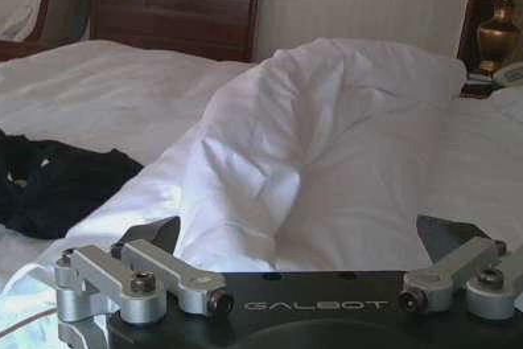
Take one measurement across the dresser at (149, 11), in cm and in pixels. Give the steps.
True span ~ 112.0 cm
Edge pixels: (92, 5), (256, 23)
Span in pixels = sqrt((256 - 92)**2 + (23 - 5)**2) = 165 px
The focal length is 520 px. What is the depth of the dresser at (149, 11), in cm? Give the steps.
Depth = focal length * true span / span in pixels = 520 * 112.0 / 165 = 353.0 cm
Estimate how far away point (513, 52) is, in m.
2.75
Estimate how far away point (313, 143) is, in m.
0.82
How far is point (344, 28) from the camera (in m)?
3.95
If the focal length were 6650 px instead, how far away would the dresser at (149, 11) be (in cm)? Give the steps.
Depth = focal length * true span / span in pixels = 6650 * 112.0 / 165 = 4513.9 cm
